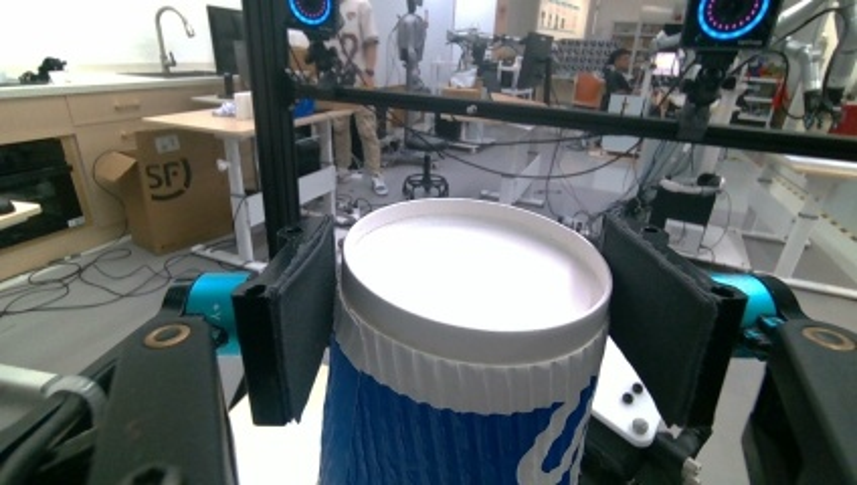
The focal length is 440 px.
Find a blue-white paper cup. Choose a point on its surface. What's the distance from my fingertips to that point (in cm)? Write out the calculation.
Where the fingertips would meet: at (466, 271), depth ≈ 11.4 cm
Blue-white paper cup: at (471, 336), depth ≈ 7.6 cm
Ahead = object depth - fingertip depth = 7.6 - 11.4 = -3.8 cm
Right of the fingertips ≈ -0.2 cm
Down from the fingertips ≈ 0.9 cm
Distance = √(ahead² + right² + down²) = √((-3.8)² + (-0.2)² + 0.9²) = 3.9 cm
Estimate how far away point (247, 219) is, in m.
2.159
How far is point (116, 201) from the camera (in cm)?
241.5
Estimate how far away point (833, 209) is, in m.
3.293
